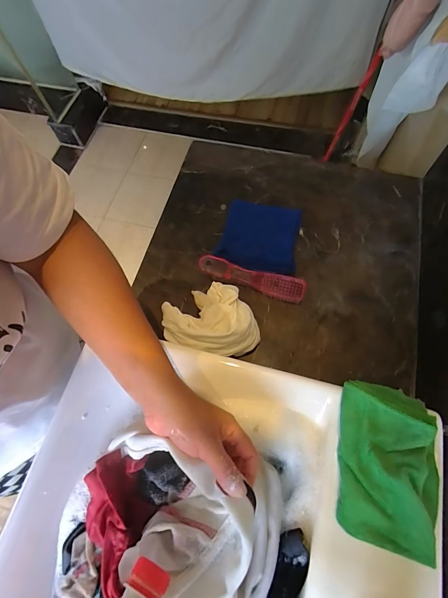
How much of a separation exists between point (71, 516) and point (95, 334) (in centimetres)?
21.8

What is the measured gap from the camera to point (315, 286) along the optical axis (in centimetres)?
53.1

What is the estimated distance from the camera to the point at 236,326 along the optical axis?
436 mm

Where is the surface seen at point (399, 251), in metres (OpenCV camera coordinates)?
(0.323, -0.088, 0.552)

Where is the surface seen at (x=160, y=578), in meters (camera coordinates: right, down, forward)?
(-0.048, 0.212, 0.227)

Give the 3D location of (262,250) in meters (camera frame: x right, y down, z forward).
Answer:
(0.070, -0.089, 0.550)

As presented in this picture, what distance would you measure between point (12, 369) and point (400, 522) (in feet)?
1.334

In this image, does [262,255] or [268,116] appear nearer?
[262,255]

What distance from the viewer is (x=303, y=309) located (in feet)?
1.709

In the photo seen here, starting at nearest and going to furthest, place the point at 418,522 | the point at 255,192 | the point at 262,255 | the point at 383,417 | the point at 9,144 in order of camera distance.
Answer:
the point at 9,144 < the point at 418,522 < the point at 383,417 < the point at 262,255 < the point at 255,192

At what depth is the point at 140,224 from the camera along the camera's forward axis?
1.404m

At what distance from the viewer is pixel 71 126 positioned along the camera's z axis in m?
1.532

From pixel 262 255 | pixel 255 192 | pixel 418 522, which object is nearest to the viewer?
pixel 418 522

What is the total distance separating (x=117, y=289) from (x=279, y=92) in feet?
4.177

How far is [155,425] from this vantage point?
0.288 m

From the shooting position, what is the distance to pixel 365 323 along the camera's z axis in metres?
0.502

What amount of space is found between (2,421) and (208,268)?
343 millimetres

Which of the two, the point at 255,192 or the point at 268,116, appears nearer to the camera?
the point at 255,192

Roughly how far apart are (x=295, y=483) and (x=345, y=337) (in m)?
0.253

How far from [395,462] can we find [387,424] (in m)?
0.035

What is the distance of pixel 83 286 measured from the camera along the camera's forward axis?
0.944ft

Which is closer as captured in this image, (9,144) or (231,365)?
(9,144)

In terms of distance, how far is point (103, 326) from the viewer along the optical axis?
0.953 feet
